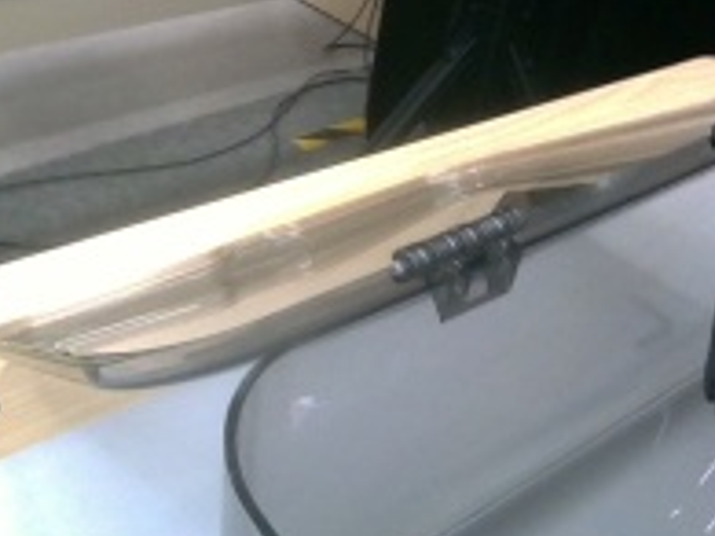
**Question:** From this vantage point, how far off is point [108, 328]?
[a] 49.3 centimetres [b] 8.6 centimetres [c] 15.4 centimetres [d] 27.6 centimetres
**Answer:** [d]

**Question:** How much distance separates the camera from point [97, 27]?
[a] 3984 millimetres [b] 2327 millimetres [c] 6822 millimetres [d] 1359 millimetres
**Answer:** [d]

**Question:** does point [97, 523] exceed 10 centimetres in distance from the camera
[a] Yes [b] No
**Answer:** [a]

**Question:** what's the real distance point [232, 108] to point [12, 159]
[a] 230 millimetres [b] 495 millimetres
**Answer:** [b]

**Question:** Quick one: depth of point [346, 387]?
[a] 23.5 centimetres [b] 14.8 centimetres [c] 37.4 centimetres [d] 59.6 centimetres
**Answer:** [b]

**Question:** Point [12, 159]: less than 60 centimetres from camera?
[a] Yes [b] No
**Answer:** [b]

